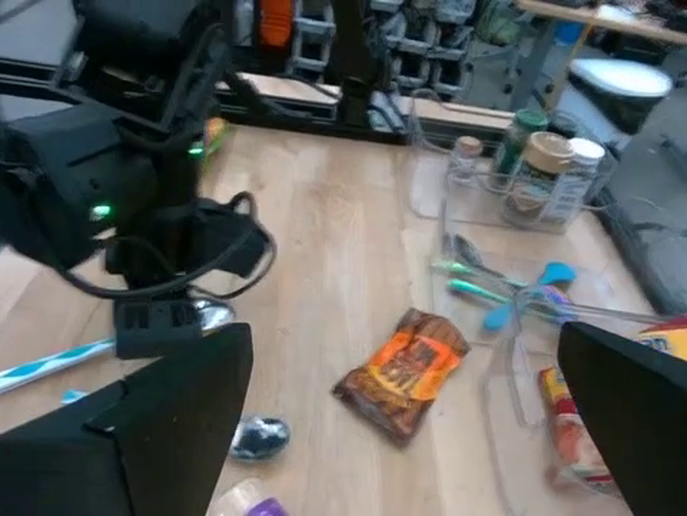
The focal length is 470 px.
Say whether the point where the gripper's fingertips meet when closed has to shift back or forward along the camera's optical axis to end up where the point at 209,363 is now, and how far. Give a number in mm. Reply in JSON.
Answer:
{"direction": "back", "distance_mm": 25}

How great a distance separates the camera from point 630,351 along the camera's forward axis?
0.273 feet

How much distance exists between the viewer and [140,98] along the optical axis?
262 millimetres

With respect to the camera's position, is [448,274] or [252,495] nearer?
[252,495]

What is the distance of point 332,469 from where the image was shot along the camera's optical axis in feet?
1.162

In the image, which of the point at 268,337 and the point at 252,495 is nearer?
the point at 252,495

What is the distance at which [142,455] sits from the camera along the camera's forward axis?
0.211 ft

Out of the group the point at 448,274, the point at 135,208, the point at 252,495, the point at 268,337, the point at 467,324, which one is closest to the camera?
the point at 135,208

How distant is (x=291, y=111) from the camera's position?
72.0 centimetres

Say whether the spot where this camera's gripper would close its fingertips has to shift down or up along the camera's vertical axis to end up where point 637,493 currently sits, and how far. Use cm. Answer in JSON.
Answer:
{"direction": "down", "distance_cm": 2.3}

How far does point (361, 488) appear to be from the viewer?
0.346 metres

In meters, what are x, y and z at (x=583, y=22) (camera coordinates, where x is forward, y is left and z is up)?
(2.010, -1.067, 1.048)

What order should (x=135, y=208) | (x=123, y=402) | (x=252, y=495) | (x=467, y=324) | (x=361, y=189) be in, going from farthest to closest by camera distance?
(x=361, y=189) > (x=467, y=324) > (x=252, y=495) > (x=135, y=208) > (x=123, y=402)

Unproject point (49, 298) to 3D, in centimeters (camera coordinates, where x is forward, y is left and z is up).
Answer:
(43.3, 27.1, -3.8)

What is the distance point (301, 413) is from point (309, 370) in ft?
0.138

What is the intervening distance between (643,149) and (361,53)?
9.685 ft

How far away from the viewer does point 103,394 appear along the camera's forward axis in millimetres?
70

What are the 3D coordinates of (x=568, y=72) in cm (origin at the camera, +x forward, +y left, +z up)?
(204.1, -101.6, 83.5)

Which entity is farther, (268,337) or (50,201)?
(268,337)

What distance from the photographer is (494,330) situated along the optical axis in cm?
47.1

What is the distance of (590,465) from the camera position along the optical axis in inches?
13.53

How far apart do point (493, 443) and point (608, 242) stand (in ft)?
1.255

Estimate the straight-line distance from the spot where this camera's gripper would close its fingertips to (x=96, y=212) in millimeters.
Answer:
198

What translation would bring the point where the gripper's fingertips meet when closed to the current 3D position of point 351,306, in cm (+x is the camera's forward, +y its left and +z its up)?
(36.8, 0.6, -3.0)

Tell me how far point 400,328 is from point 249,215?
18.1 centimetres

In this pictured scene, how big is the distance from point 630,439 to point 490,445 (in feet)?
1.110

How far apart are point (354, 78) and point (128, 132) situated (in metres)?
0.476
